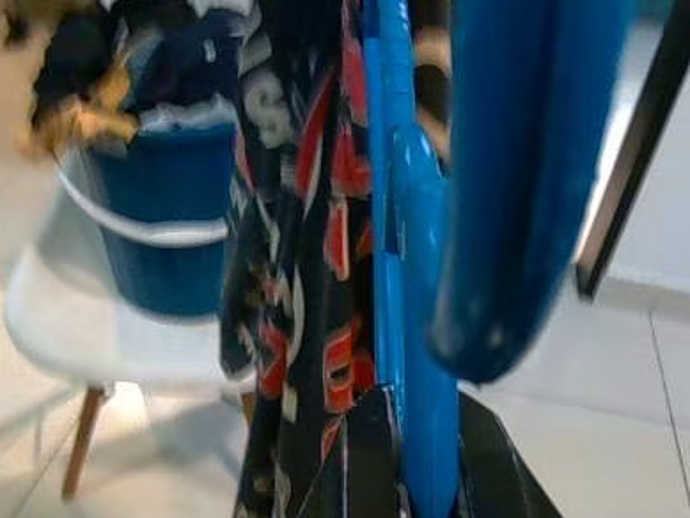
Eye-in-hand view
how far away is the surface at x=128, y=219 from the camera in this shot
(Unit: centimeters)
84.9
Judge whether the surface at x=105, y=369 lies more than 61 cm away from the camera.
yes
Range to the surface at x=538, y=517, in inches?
2.8
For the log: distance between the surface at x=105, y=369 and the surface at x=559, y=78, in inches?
33.5
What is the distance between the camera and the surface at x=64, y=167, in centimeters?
86.4
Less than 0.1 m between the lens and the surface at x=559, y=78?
yes
